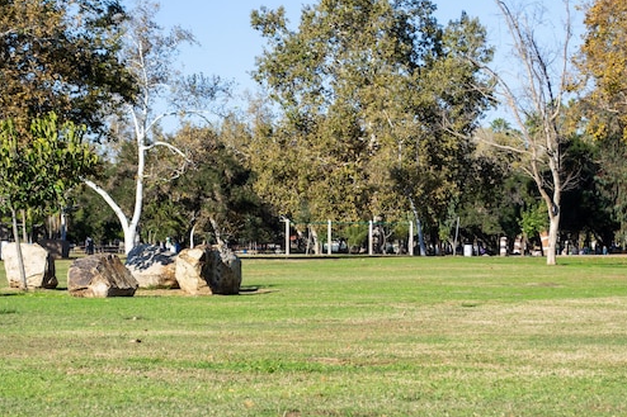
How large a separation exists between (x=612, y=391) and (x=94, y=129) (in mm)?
35331

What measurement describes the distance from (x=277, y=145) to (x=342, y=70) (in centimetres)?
614

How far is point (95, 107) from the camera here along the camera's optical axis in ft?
140

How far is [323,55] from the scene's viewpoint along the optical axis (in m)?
72.9

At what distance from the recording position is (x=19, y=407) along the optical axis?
31.8 feet

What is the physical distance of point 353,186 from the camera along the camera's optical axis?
7234 cm

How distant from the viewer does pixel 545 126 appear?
176 feet

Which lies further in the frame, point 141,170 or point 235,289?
point 141,170

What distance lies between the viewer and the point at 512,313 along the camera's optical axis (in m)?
21.5

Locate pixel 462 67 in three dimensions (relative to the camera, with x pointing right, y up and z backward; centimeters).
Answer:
(865, 817, -6895)

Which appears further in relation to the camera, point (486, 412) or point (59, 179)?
point (59, 179)

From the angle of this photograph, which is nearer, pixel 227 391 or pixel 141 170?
pixel 227 391

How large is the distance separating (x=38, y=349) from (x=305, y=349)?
3.36m

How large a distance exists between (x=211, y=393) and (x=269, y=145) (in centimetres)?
6376

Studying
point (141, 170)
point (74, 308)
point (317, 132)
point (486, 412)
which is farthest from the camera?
point (317, 132)

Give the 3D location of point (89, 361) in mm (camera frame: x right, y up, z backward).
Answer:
(-2503, -1717, -13172)

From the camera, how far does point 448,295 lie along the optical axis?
2744 cm

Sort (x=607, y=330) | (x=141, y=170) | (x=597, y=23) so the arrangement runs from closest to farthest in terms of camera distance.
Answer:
(x=607, y=330), (x=597, y=23), (x=141, y=170)

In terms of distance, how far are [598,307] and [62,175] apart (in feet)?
47.9

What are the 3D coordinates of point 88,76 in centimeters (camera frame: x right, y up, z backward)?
(-810, 475, -4235)

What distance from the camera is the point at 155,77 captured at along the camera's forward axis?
192 ft

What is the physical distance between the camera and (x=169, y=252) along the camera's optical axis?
31.1m

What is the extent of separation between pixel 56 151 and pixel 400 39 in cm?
4631
